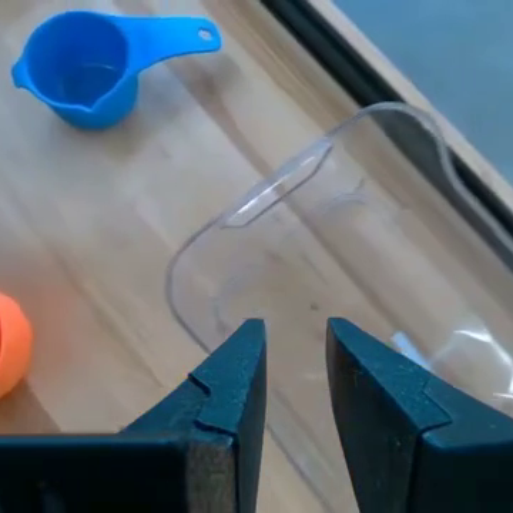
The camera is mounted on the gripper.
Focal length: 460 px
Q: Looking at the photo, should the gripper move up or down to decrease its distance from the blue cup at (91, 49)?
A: up
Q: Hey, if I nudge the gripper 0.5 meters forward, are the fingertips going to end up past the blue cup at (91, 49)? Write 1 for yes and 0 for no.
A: 1
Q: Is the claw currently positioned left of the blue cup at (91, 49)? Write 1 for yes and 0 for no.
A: 0
